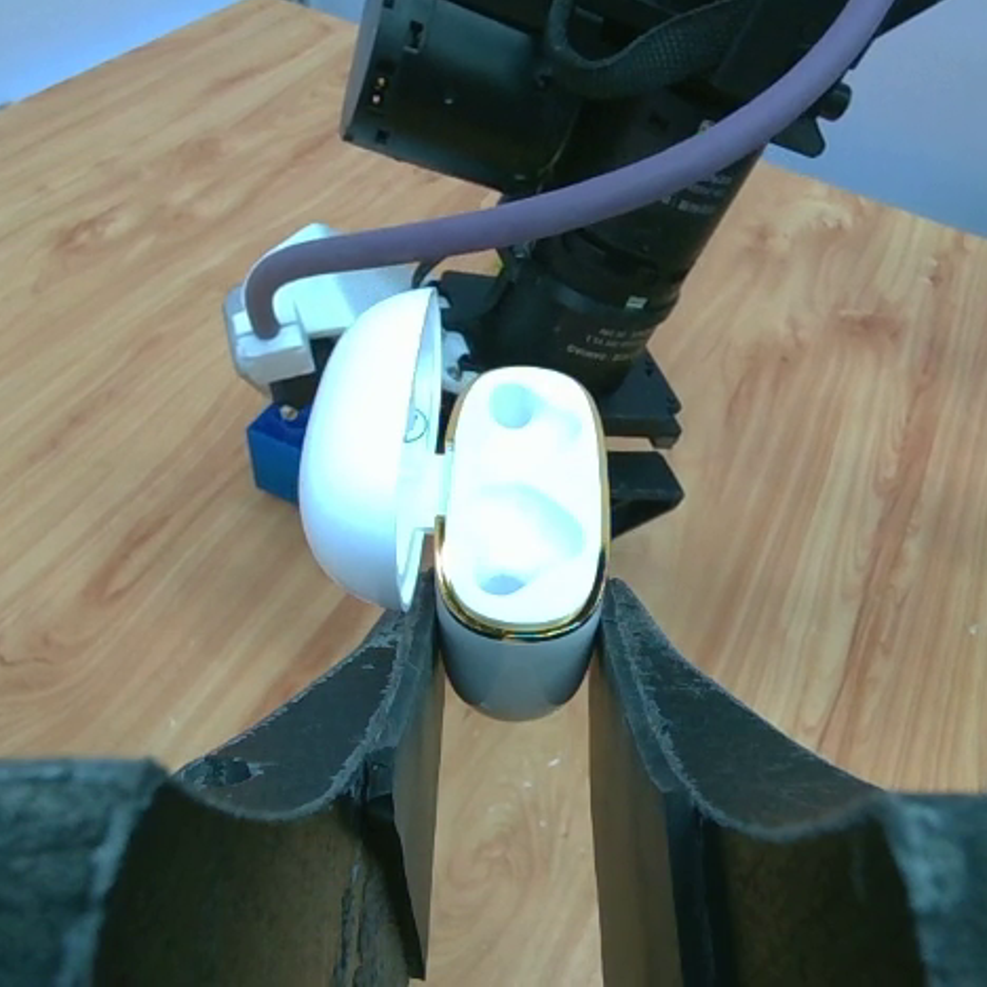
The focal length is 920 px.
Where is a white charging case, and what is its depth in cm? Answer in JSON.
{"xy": [505, 492], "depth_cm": 12.2}
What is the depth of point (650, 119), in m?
0.244
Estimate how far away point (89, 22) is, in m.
0.674
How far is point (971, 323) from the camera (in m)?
0.585
